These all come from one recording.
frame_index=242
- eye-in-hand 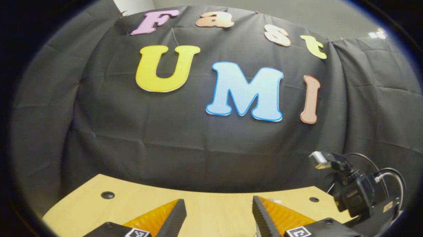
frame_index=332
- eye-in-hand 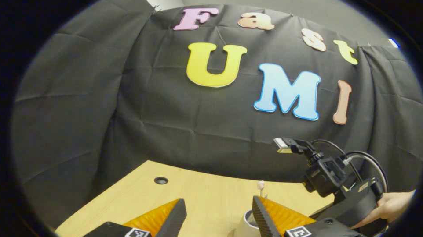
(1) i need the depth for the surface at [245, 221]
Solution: Approximately 22.8 cm.
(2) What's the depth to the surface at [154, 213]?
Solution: Around 9.4 cm.
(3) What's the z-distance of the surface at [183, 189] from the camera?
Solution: I'd estimate 48.5 cm.
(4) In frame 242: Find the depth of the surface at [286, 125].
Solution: That's 71.7 cm.
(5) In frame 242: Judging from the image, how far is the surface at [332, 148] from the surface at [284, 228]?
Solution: I get 106.0 cm.
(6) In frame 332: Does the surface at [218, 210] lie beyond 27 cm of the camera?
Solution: yes
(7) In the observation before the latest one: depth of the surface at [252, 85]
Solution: Its depth is about 74.5 cm.
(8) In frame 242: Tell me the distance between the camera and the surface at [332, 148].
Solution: 71.0 cm.
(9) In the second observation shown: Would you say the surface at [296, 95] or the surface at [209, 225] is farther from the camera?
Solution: The surface at [296, 95] is the more distant one.
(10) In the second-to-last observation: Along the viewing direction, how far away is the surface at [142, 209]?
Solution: It's about 33.9 cm away.
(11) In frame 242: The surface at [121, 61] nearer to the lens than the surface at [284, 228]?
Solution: no
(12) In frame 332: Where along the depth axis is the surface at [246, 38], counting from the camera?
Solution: That's 80.2 cm.
